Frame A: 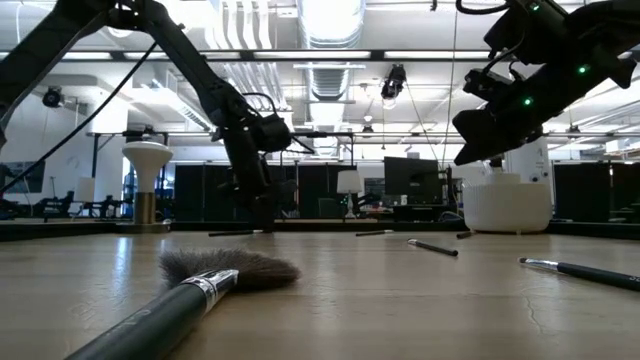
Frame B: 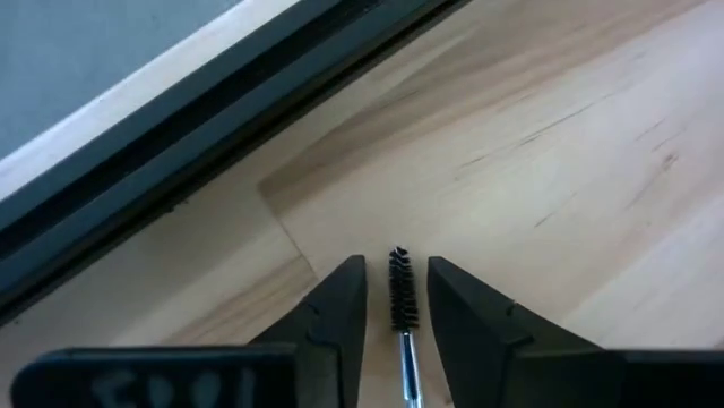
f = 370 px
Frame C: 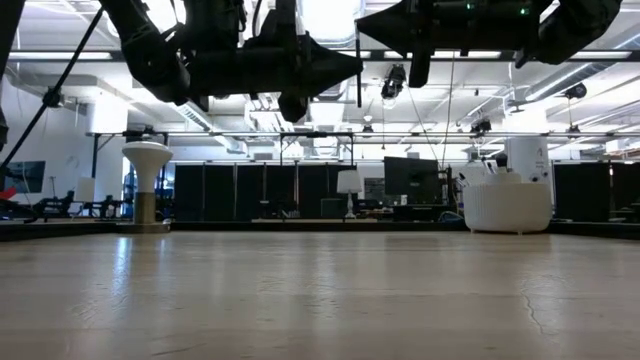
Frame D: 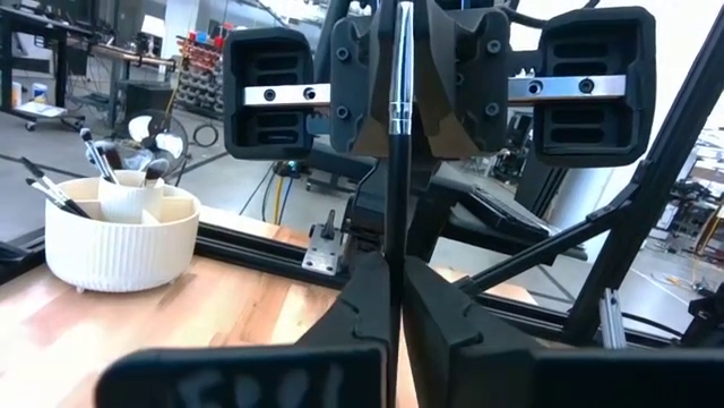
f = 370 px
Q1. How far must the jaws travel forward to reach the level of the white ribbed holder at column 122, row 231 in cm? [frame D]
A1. 23.4 centimeters

